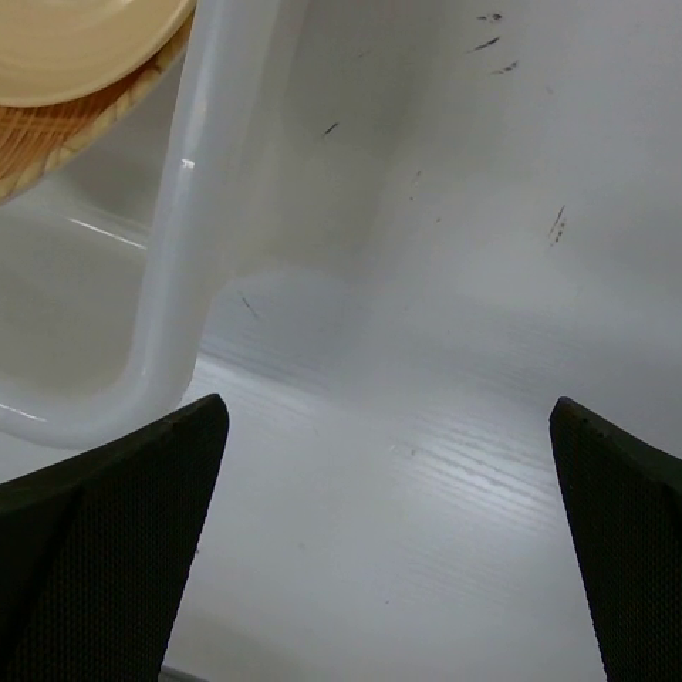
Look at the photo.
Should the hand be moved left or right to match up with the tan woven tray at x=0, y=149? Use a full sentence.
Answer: For alignment with the tan woven tray at x=0, y=149, the direction of travel is left.
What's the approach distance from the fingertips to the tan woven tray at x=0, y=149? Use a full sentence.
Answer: The forward distance from the fingertips along the gripper's axis to the tan woven tray at x=0, y=149 is 123 millimetres.
